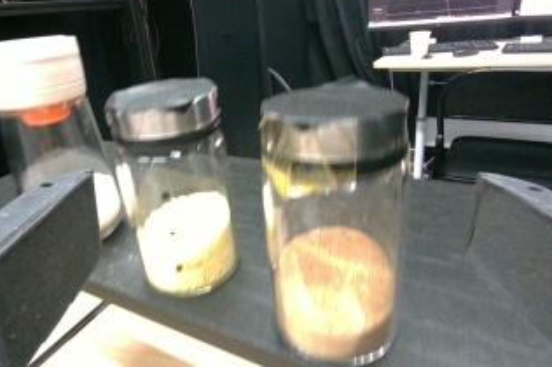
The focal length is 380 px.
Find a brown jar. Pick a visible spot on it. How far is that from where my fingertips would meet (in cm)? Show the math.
Where the fingertips would meet: pixel (275, 179), depth ≈ 11.2 cm
Brown jar: pixel (334, 228), depth ≈ 13.2 cm
Forward = object depth - fingertip depth = 13.2 - 11.2 = 2.0 cm
Right of the fingertips ≈ 2.2 cm
Down from the fingertips ≈ 1.8 cm
Distance = sqrt(forward^2 + right^2 + down^2) = sqrt(2.0^2 + 2.2^2 + 1.8^2) = 3.5 cm
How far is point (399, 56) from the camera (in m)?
1.566
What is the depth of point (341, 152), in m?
0.122
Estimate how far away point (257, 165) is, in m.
0.368
